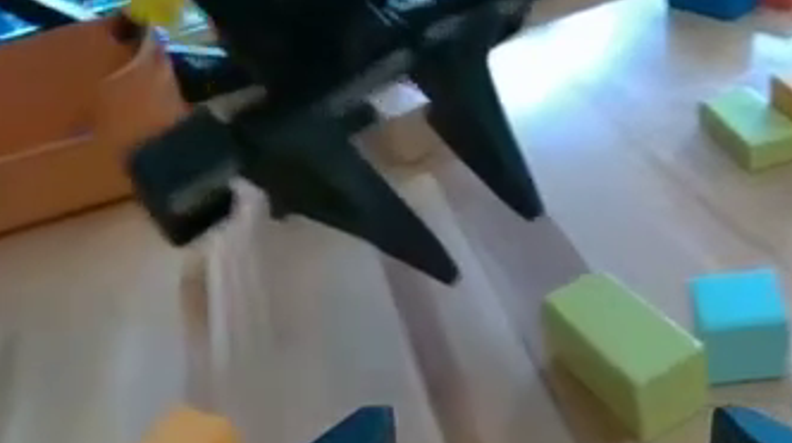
Let me know the length of the green block at x=630, y=353.
roughly 6.5 cm
How wide is the green block at x=630, y=353 from the gripper's point of view?
roughly 3.5 cm
Would you mind estimating how wide the small teal cube at x=738, y=298 is?
roughly 2.9 cm
What's the 3D distance the green block at x=630, y=353 to the small teal cube at x=738, y=298?
roughly 4.6 cm
